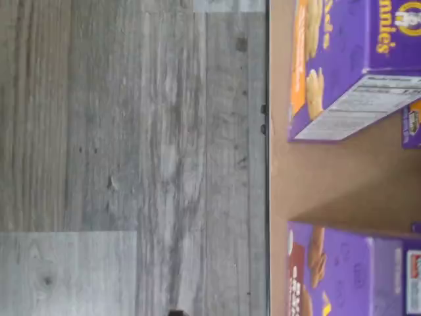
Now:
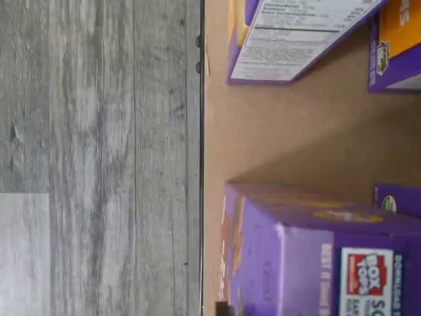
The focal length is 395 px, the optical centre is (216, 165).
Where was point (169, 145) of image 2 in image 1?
[234, 191]
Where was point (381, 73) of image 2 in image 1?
[414, 133]
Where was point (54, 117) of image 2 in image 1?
[142, 169]
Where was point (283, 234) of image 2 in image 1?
[372, 242]
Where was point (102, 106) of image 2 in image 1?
[181, 160]
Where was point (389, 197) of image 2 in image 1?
out of view
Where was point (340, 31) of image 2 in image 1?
[388, 112]
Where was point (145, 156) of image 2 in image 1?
[214, 200]
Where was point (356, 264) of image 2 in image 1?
[416, 260]
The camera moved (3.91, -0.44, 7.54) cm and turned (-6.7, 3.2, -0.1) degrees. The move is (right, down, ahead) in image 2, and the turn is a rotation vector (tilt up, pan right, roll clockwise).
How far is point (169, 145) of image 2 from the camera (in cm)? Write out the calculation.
Same point in image 1: (234, 191)
Lens distortion: small
Without the rotation = (234, 191) rotated by (6.7, -3.2, 0.1) degrees = (212, 145)
Disparity in x = 212 - 169 = 43 px
Pixels from centre = 212 - 216 = -4 px
Depth = (focal length * move right - pixels from centre * move ahead) / disparity = (395 * 3.91 - (-4) * 7.54) / 43 = (1544.45 - (-30.16)) / 43 = 1574.61 / 43 = 36.6 cm
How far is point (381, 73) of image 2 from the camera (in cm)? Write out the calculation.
Same point in image 1: (414, 133)
Lens distortion: small
Without the rotation = (414, 133) rotated by (6.7, -3.2, 0.1) degrees = (390, 88)
Disparity in y = 88 - 73 = 15 px
Pixels from centre = 88 - 165 = -77 px
Depth = (focal length * move down - pixels from centre * move ahead) / disparity = (395 * (-0.44) - (-77) * 7.54) / 15 = (-173.8 - (-580.58)) / 15 = 406.78 / 15 = 27.1 cm
